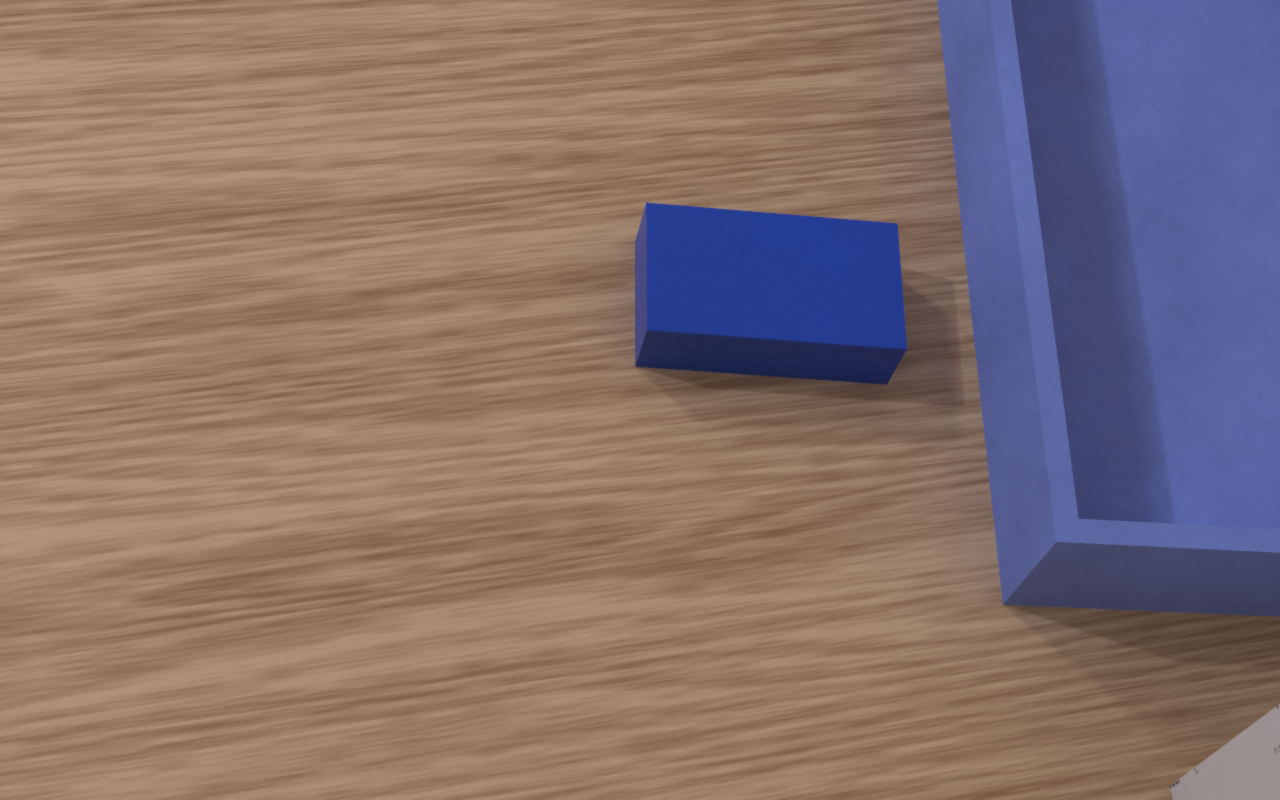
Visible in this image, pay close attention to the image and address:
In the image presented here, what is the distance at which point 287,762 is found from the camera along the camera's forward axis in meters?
0.499

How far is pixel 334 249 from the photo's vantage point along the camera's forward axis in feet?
1.868

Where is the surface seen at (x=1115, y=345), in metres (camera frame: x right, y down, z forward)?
(0.142, -0.016, 0.592)

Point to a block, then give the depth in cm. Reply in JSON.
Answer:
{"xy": [768, 294], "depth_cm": 56.0}

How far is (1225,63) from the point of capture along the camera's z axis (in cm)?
65.0

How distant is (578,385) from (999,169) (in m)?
0.137

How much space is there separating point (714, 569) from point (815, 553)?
0.096 feet

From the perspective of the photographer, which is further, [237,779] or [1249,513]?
[1249,513]

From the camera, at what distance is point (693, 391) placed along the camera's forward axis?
566 mm

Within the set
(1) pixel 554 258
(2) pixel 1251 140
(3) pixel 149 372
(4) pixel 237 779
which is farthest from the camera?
(2) pixel 1251 140

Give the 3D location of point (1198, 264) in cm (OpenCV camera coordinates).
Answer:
(17.2, -4.2, 61.1)

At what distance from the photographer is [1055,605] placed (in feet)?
1.808

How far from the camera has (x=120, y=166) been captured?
571 mm

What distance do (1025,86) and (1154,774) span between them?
22.4 cm

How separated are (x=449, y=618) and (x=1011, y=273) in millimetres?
184

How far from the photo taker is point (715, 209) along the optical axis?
0.570 metres

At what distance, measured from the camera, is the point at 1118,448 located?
1.889 feet

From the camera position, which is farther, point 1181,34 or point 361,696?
point 1181,34
